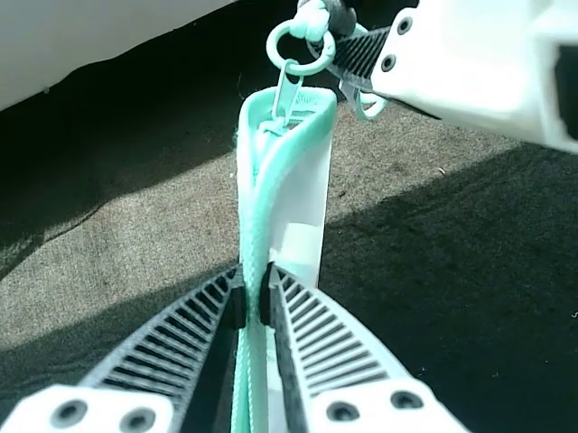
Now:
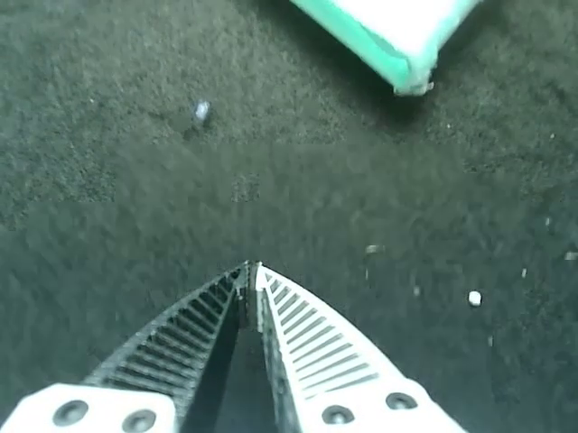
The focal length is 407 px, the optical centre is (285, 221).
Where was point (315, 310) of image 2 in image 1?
on the gripper
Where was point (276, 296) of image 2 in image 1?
on the gripper
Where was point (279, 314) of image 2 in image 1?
on the gripper
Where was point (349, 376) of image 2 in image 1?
on the gripper
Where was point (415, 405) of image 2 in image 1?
on the gripper
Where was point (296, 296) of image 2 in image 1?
on the gripper
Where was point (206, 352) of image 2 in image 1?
on the gripper
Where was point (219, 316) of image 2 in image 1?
on the gripper
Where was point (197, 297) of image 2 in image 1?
on the gripper
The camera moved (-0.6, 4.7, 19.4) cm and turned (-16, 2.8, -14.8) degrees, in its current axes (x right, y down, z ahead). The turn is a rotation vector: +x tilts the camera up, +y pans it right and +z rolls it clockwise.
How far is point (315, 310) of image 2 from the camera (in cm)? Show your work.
In image 1: it moves with the camera, so can't triangulate
Estimated depth ~ 10.9 cm
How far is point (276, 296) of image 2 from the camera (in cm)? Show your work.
In image 1: it moves with the camera, so can't triangulate
Estimated depth ~ 11.9 cm
